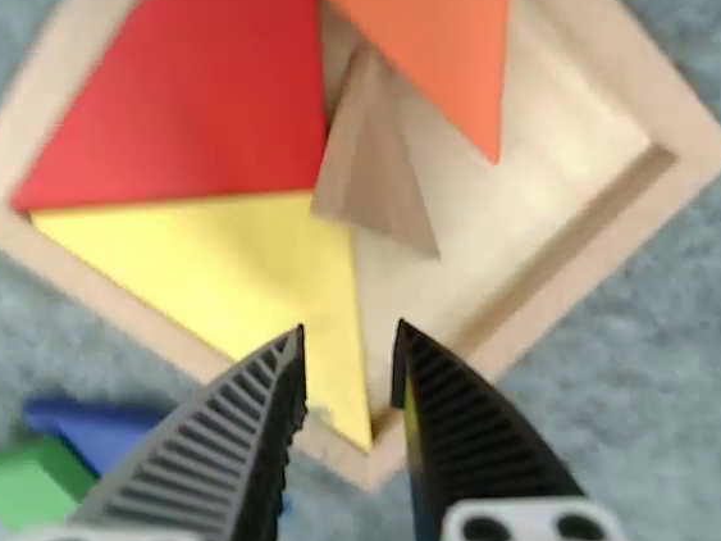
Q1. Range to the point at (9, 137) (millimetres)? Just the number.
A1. 126

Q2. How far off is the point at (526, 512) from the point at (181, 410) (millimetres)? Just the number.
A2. 57

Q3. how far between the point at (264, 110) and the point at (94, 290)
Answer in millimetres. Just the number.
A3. 62

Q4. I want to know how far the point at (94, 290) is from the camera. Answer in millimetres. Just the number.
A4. 142

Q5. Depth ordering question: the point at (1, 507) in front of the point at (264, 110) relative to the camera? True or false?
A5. false

